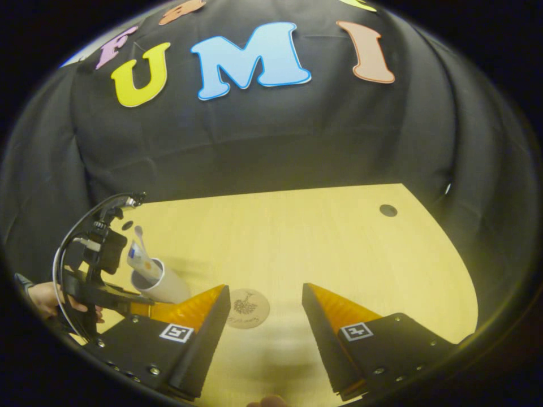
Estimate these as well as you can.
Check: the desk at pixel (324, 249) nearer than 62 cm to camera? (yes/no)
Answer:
yes
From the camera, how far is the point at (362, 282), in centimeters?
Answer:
28.2 cm
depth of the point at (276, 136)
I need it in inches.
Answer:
21.0 in
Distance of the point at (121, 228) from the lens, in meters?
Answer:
0.503 m
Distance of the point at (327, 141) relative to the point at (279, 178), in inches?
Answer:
8.6 in
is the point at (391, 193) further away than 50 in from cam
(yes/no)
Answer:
no
